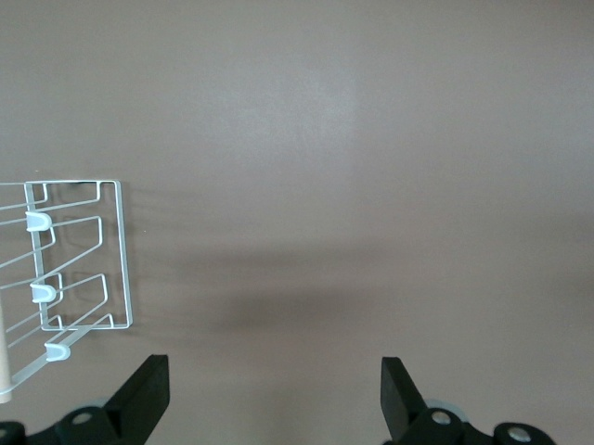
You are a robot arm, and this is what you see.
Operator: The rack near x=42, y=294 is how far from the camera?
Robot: It's roughly 16.0 in from the lens.
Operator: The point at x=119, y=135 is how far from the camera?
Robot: It's roughly 20.4 in from the lens.
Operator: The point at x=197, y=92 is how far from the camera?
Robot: It's roughly 20.1 in from the lens.
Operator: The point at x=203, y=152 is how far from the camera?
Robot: It's roughly 20.6 in from the lens.
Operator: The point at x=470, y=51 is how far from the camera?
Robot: It's roughly 20.1 in from the lens.
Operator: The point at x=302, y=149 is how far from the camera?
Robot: It's roughly 20.8 in from the lens.
